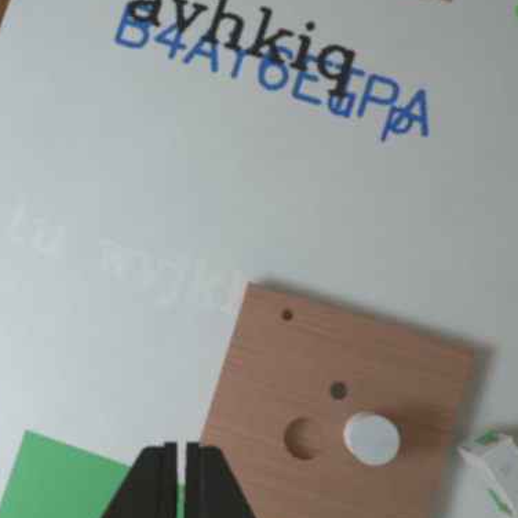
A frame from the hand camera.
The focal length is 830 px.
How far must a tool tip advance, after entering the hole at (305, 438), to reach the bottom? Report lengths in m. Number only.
0.009

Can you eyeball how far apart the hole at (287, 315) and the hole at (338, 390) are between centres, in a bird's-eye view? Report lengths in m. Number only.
0.044

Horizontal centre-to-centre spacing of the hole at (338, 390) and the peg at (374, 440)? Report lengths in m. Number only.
0.025

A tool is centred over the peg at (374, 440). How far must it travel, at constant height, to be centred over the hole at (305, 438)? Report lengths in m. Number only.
0.030

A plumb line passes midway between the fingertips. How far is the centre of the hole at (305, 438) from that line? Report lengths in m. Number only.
0.047

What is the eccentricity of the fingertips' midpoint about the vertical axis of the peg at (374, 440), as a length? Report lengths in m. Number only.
0.072

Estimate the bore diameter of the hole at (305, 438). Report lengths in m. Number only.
0.021

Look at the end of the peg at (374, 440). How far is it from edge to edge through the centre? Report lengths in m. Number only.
0.022

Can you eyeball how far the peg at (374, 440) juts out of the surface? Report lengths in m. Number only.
0.025

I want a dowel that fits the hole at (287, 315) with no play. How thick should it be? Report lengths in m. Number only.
0.006

